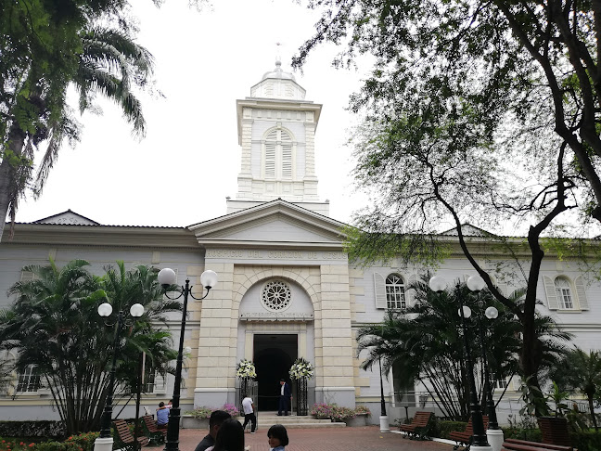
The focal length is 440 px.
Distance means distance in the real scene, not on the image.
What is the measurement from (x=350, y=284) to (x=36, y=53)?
18.0 m

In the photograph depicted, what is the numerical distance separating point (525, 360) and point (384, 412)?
276 inches

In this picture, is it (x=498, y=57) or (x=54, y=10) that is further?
(x=498, y=57)

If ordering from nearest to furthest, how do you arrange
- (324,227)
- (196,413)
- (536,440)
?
(536,440)
(196,413)
(324,227)

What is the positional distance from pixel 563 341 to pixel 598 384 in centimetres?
892

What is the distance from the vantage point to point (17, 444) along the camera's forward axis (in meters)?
11.5

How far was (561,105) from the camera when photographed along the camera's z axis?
8992 mm

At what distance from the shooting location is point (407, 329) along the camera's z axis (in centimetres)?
1584

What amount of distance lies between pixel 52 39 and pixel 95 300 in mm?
9950

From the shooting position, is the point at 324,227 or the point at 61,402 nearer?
the point at 61,402

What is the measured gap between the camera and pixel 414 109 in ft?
37.2

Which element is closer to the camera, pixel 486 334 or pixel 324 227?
pixel 486 334

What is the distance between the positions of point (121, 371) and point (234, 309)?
712 centimetres

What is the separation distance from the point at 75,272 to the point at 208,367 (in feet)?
23.4

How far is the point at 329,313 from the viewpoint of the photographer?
20.5 meters

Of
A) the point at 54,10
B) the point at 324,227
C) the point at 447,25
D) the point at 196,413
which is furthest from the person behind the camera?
the point at 324,227

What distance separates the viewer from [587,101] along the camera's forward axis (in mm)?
7844

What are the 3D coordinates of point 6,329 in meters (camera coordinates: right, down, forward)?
(-9.28, 3.29, 13.78)

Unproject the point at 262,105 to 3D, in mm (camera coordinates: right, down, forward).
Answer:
(-2289, -7144, 26000)

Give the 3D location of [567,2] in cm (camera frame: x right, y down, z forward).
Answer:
(514, -430, 843)

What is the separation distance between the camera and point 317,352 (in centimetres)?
1994

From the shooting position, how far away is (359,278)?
72.2ft

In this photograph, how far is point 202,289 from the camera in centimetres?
2078
